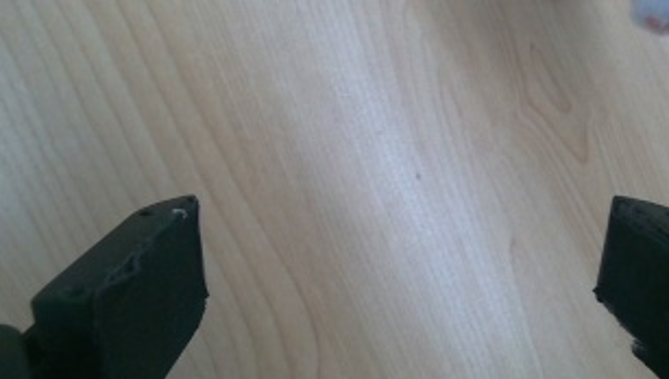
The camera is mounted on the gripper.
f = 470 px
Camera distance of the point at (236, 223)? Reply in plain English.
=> 199 mm, roughly.
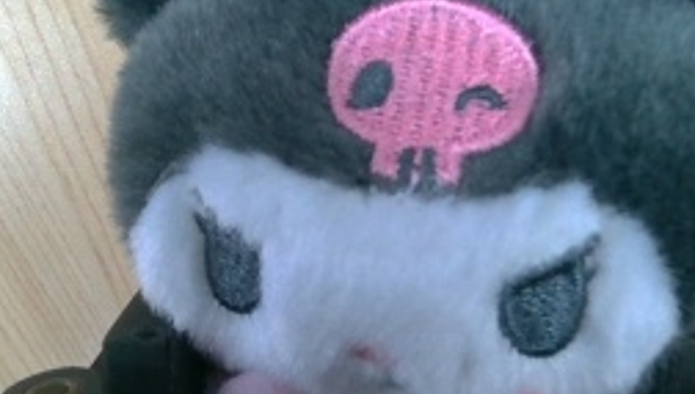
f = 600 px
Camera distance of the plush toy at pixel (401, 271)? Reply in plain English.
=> 62 mm, roughly.
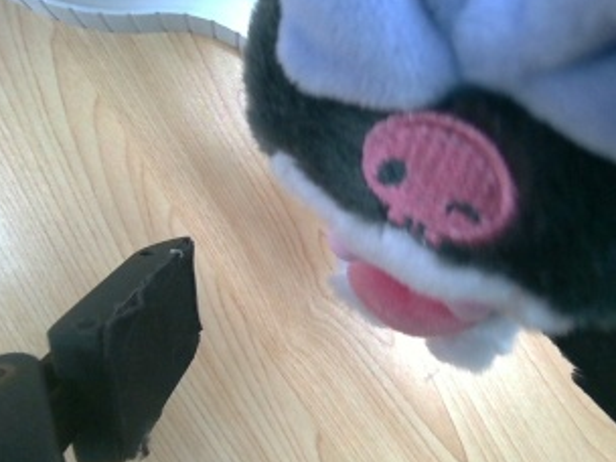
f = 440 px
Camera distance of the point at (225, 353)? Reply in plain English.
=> 190 mm, roughly.
